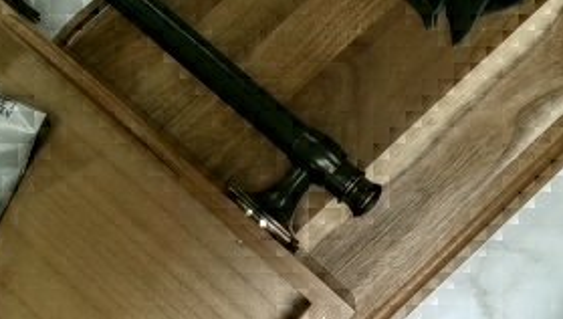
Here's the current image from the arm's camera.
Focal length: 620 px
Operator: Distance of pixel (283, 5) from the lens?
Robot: Roughly 44.6 centimetres.
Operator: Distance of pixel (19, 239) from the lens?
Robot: Roughly 42.2 centimetres.
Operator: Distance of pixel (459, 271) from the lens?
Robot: Roughly 42.1 centimetres.
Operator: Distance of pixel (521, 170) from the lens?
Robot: Roughly 41.6 centimetres.
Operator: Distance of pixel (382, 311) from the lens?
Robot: Roughly 41.3 centimetres.
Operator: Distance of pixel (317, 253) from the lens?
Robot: Roughly 41.9 centimetres.
